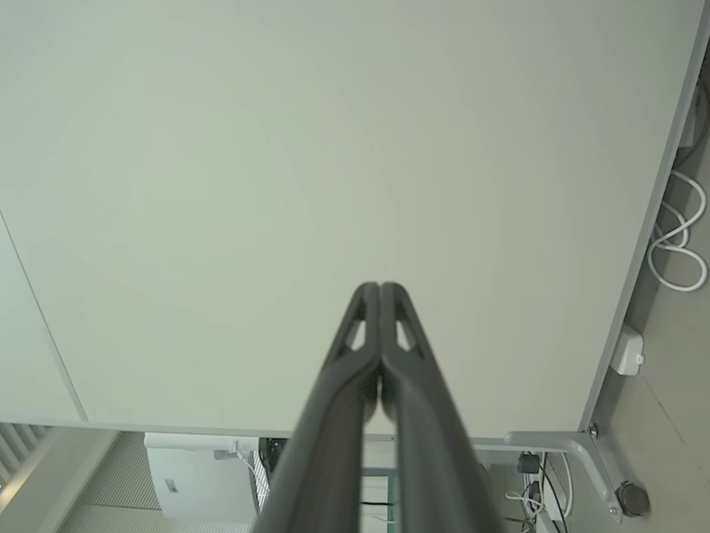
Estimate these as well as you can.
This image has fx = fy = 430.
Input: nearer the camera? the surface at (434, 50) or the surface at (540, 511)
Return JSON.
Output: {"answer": "surface at (434, 50)"}
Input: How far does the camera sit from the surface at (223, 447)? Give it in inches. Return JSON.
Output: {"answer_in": 48.5}
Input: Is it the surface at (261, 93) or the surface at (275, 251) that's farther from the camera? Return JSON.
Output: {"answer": "surface at (275, 251)"}
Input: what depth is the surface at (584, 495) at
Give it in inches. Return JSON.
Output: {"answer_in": 42.8}
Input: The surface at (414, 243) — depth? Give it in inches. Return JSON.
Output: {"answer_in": 29.9}
